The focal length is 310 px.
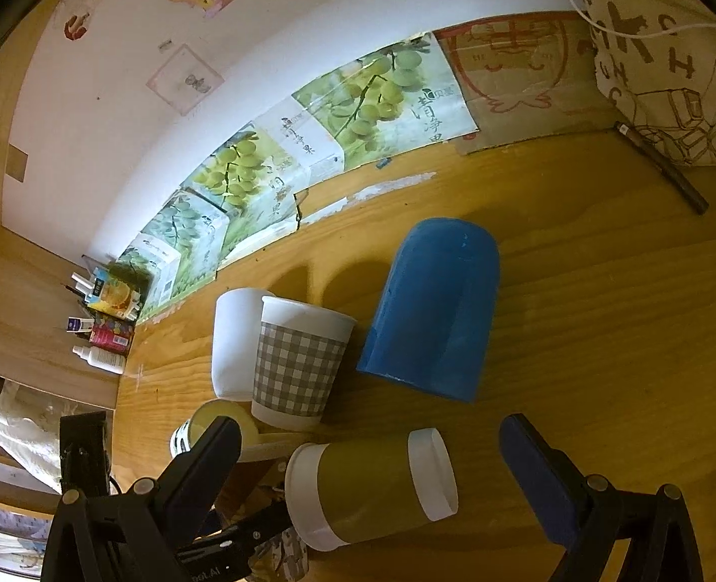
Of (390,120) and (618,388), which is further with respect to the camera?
(390,120)

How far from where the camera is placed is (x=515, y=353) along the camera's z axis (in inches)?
6.72

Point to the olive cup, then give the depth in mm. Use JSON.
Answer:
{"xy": [372, 491], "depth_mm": 127}

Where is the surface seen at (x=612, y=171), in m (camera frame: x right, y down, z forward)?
(0.202, -0.106, 0.175)

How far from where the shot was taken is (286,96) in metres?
0.274

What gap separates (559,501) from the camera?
0.182 feet

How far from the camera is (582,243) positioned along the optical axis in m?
0.172

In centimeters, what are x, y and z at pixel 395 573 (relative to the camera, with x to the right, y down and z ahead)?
(2.3, 18.7, 14.2)

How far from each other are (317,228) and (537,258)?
21.3 cm

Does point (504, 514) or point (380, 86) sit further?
point (380, 86)

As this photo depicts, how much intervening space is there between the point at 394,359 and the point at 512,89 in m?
0.303

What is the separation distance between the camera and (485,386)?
0.565 feet

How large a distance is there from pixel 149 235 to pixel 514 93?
57.4cm

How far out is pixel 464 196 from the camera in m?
0.238

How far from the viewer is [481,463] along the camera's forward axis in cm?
15.3

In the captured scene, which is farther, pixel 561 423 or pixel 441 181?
pixel 441 181

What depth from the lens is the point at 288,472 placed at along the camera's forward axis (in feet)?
0.480

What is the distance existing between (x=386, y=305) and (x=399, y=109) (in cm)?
23.9
